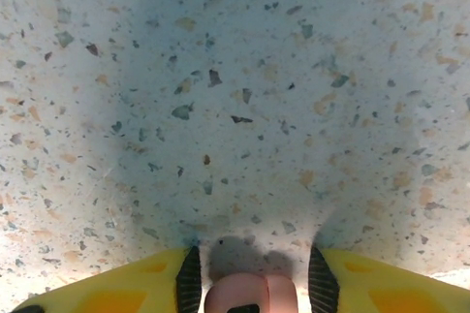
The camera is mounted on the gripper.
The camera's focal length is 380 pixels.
the salmon-pink earbud at 248,306 from gripper fingertips: 0.011 m
